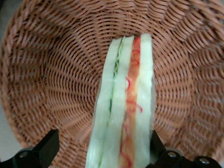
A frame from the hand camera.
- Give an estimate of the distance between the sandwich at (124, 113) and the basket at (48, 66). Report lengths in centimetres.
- approximately 14.4 cm
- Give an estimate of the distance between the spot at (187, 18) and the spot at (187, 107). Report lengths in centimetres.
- approximately 11.6 cm
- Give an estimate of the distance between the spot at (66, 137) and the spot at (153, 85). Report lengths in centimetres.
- approximately 17.2 cm
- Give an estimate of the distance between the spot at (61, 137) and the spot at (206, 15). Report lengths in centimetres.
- approximately 25.0 cm
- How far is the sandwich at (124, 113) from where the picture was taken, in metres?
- approximately 0.141 m
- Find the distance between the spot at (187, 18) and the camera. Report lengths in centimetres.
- approximately 15.6 cm
